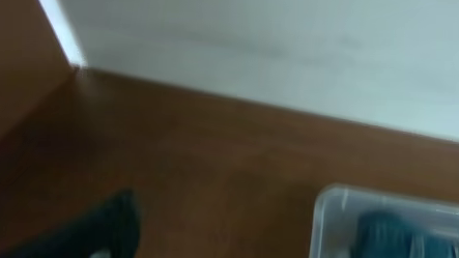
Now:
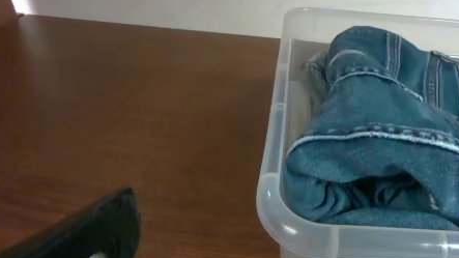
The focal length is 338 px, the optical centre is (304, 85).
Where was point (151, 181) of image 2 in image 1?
out of view
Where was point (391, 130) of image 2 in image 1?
out of view
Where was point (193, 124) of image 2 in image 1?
[231, 249]
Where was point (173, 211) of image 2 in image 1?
out of view
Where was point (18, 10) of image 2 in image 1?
[74, 63]
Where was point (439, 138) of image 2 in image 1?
out of view
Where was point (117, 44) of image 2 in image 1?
[163, 117]
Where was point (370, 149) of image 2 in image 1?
out of view
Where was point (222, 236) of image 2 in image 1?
out of view
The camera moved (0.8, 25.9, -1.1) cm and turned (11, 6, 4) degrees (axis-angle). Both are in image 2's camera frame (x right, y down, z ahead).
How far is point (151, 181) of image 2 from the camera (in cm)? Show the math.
In image 1: out of view, so can't triangulate
Estimated depth ≈ 31.6 cm
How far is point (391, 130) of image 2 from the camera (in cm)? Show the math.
In image 1: out of view, so can't triangulate
Estimated depth ≈ 17.4 cm
